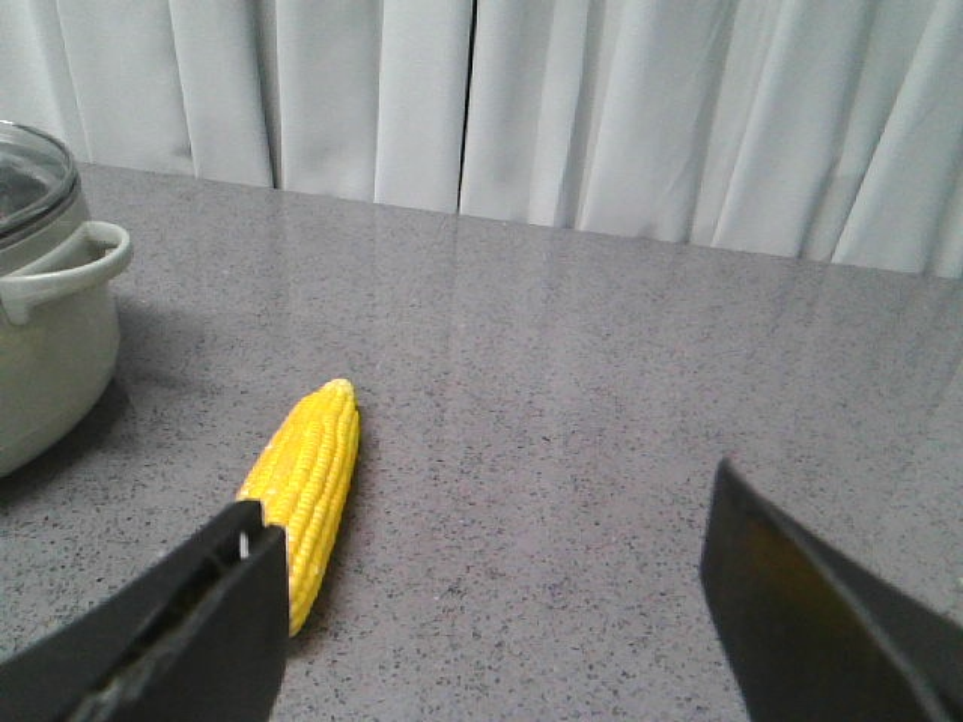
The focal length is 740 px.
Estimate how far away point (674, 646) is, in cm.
34.9
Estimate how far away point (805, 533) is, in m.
0.10
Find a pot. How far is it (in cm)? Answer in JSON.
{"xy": [62, 256], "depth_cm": 37.4}
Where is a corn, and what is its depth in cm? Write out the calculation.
Location: (298, 480)
Edges: (243, 485), (340, 514)
Span in pixels = √((340 - 243)² + (514 - 485)²) = 101 px
Physical span ≈ 4.8 cm
Depth = focal length · physical span / span in pixels = 740 · 4.8 / 101 = 35.2 cm
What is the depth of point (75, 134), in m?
0.80
